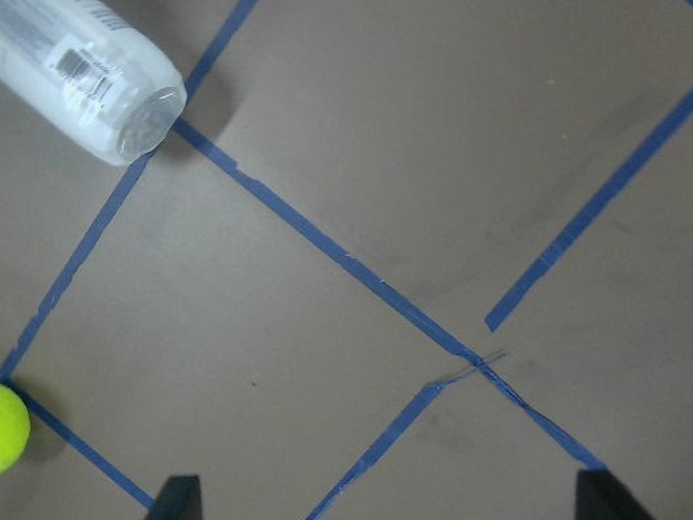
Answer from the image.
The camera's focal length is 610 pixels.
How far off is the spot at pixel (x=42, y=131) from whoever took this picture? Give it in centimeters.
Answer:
41.7 cm
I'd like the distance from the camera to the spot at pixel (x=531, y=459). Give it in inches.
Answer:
15.4 in
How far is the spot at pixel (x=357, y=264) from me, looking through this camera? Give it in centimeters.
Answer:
39.1 cm
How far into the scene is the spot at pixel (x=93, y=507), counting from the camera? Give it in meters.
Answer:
0.459 m
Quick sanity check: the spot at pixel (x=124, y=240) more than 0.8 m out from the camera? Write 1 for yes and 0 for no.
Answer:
0
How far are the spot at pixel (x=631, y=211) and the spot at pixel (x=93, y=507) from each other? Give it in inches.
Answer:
16.9 in
